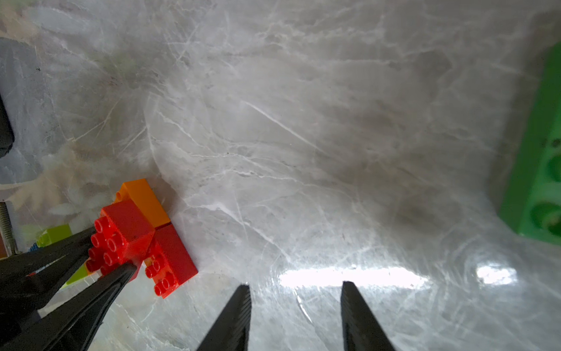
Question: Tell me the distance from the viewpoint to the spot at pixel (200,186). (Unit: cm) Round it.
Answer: 18cm.

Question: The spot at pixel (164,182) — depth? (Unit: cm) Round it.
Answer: 21cm.

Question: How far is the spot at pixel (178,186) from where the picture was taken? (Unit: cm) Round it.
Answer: 20cm.

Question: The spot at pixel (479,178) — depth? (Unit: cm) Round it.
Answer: 9cm.

